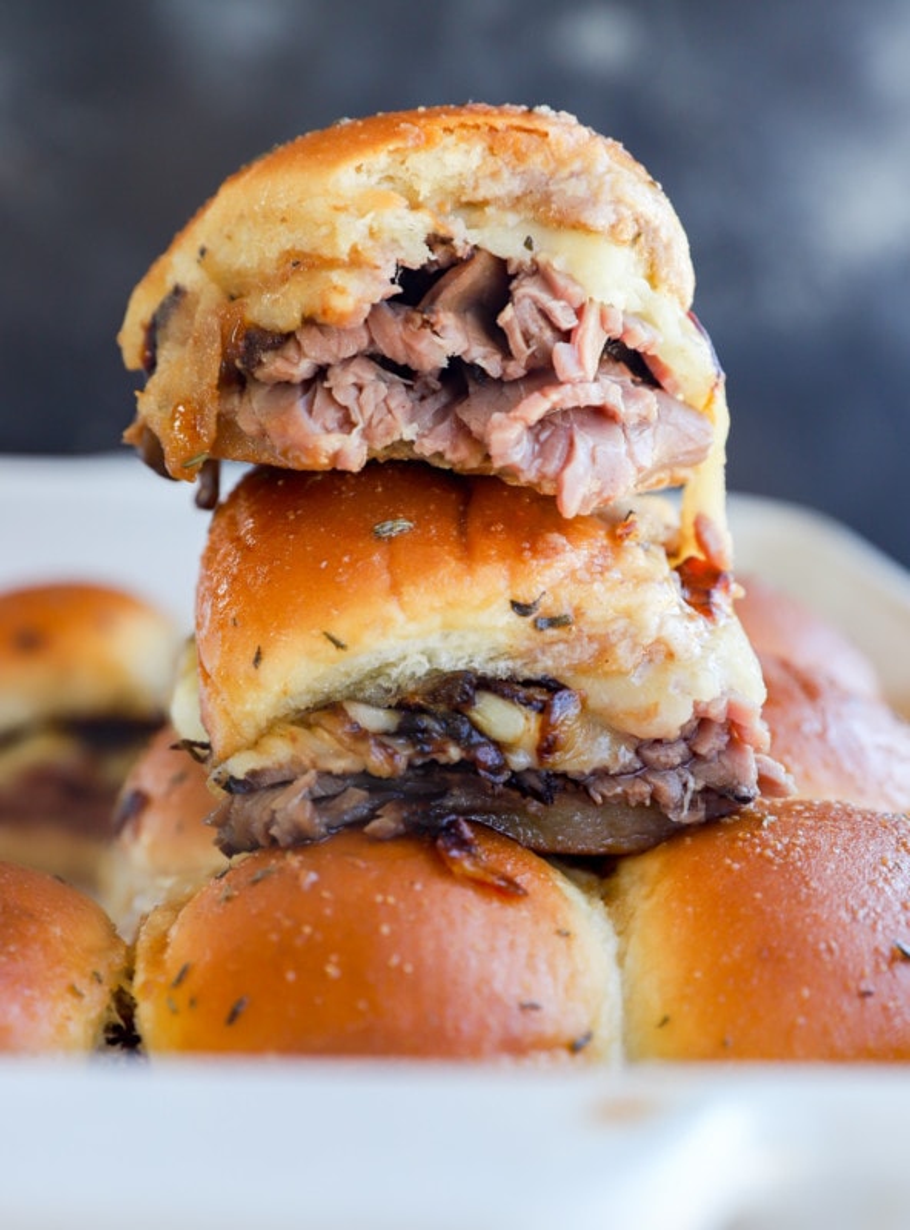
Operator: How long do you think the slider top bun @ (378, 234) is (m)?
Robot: 0.065 metres
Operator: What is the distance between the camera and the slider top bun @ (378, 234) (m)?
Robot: 0.230 metres
